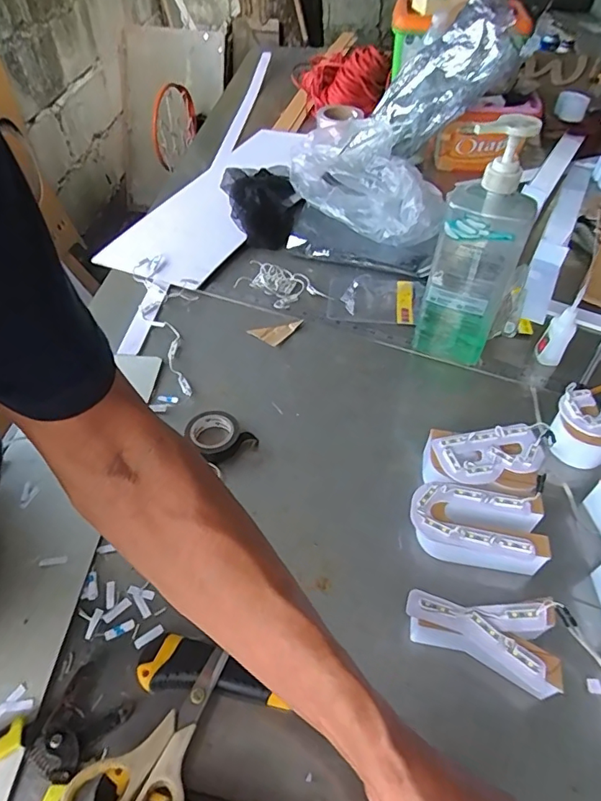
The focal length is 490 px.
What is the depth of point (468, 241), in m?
0.540
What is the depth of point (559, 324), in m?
0.610
